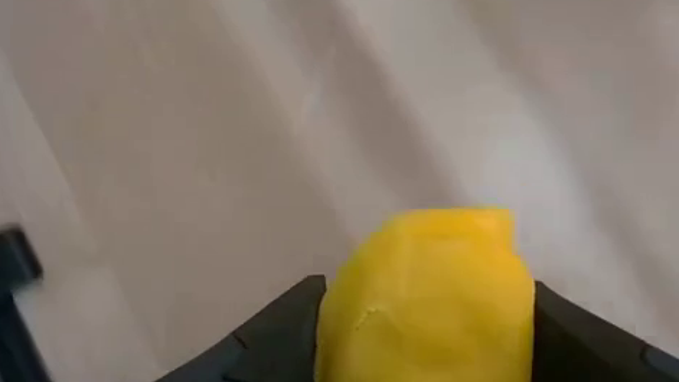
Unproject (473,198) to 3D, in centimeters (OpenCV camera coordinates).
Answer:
(5.0, 0.3, 17.0)

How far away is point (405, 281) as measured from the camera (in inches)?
3.17

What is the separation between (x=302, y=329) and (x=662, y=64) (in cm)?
16.6

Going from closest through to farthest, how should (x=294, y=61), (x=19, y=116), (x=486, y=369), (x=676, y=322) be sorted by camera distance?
(x=486, y=369) → (x=676, y=322) → (x=294, y=61) → (x=19, y=116)

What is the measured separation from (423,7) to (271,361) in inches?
6.16

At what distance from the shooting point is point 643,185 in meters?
0.158

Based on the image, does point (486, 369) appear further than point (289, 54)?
No

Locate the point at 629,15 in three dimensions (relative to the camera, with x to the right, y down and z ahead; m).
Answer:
(0.108, -0.066, 0.167)

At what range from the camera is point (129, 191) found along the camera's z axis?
19.9cm

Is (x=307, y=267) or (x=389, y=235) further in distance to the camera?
(x=307, y=267)

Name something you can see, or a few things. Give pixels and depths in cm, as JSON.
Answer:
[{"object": "yellow fruit", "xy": [425, 330], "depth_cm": 7.7}]

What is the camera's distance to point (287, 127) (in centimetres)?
18.8

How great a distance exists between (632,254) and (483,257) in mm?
108

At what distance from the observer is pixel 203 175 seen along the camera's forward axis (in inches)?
7.59

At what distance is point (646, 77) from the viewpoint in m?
0.163

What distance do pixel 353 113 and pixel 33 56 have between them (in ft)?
0.466

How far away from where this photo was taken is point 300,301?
0.089 meters

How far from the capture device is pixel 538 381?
0.086 meters
